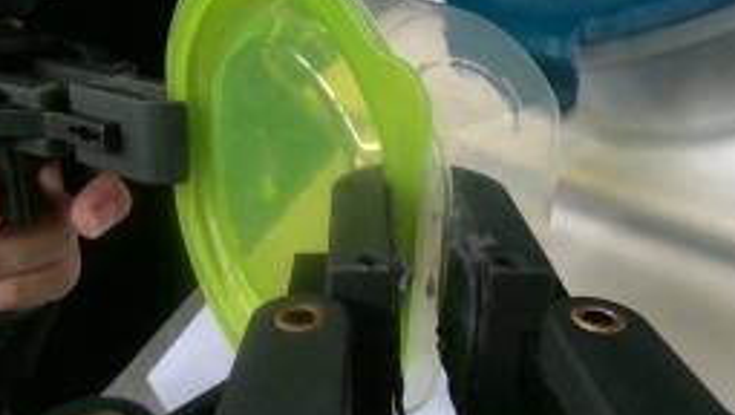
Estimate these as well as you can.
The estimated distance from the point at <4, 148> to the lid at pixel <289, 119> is 0.114 m.
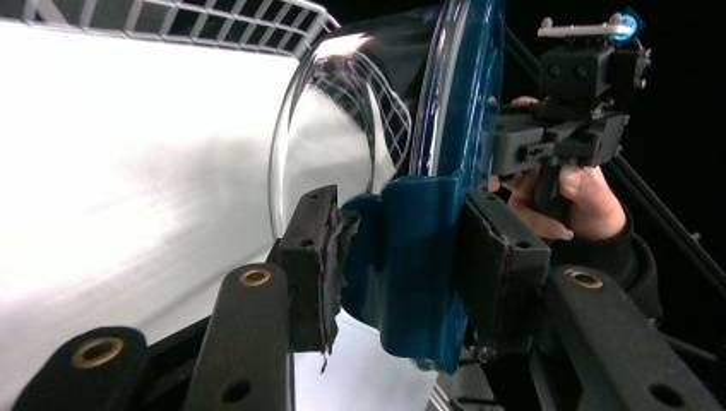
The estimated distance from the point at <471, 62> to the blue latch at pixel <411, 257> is 0.056 m.
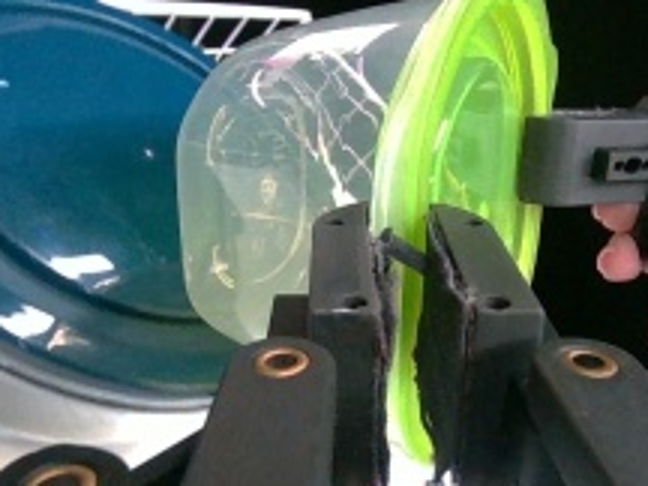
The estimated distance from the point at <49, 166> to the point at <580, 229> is 1.066 m.
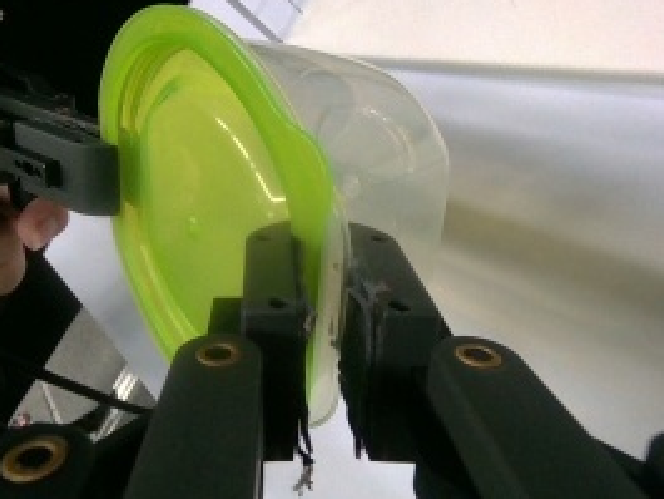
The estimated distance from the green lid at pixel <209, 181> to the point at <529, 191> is 0.164 m.
